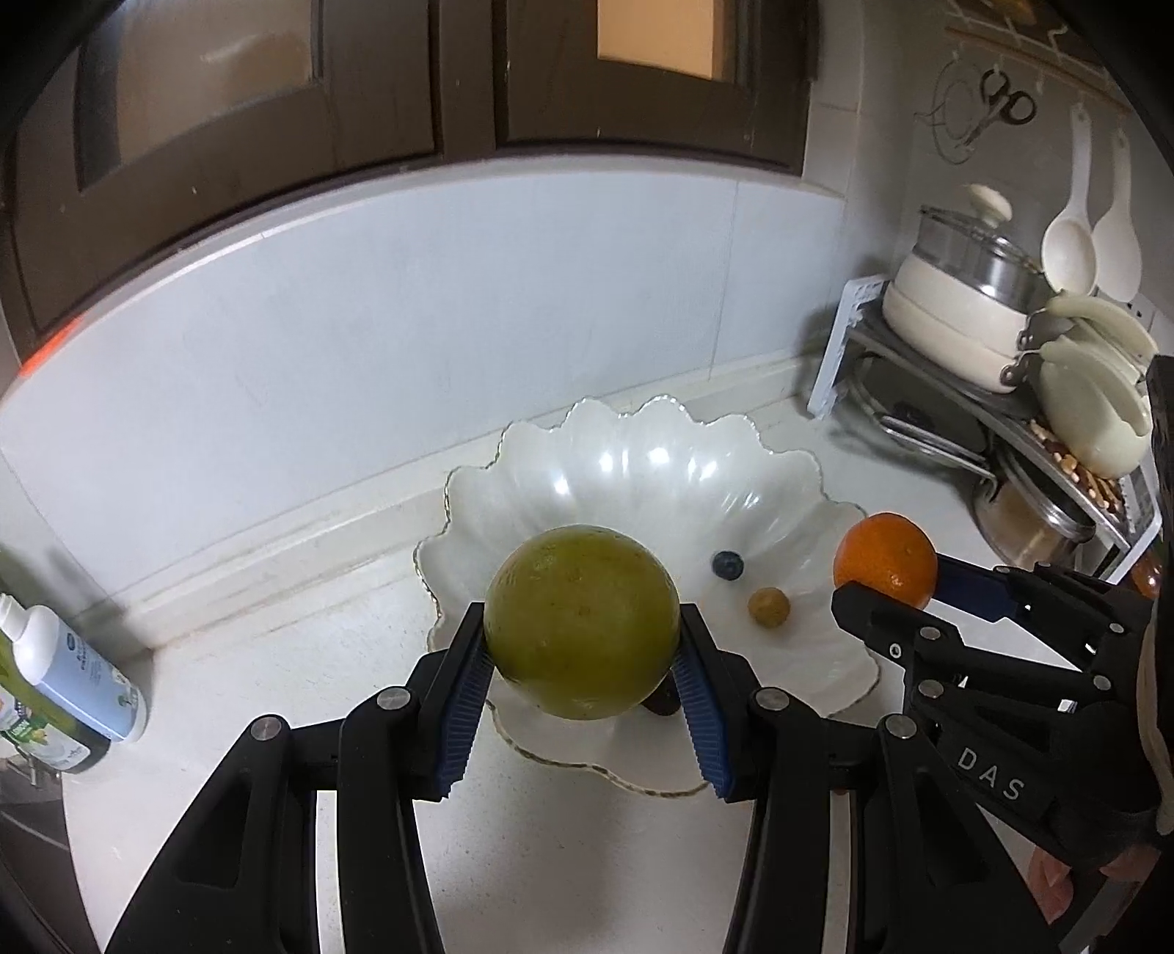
Moving at the same steady speed straight from the camera, which could the gripper reach last, the green round fruit located at (580, 607) or the blueberry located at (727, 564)?
=> the blueberry
Suppose the green round fruit located at (580, 607) were placed in the blueberry's spot. Would it appear smaller in the camera image than it does now?
=> yes
